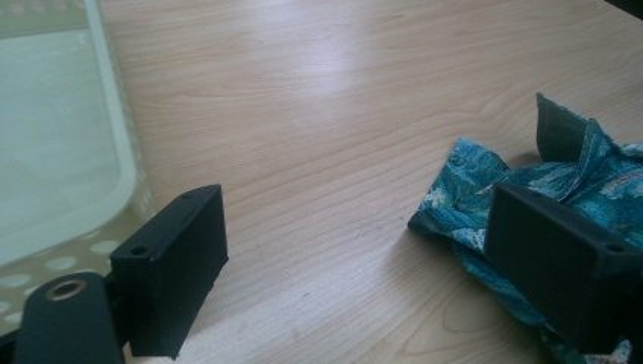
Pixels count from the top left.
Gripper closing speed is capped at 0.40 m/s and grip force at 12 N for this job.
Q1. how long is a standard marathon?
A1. About 42.2 km

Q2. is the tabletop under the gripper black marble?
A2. No, the tabletop is light wood grain.

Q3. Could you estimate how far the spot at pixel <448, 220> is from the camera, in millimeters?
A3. 160 millimetres

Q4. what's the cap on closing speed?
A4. The closing speed is capped at 0.40 m/s.

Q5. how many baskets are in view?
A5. There is one basket in view.

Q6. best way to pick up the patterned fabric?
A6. Pinch a raised fold and lift

